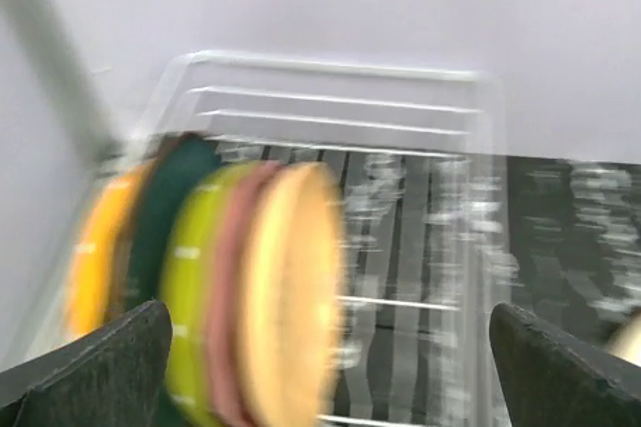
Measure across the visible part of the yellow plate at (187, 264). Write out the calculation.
Actual size ≈ 15.2 cm
Opposite edges: (187, 416), (211, 175)
Apparent size = √((211 − 187)² + (416 − 175)²) = 242 px
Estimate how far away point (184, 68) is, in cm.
56.1
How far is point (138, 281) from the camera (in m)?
0.333
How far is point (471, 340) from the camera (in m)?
0.489
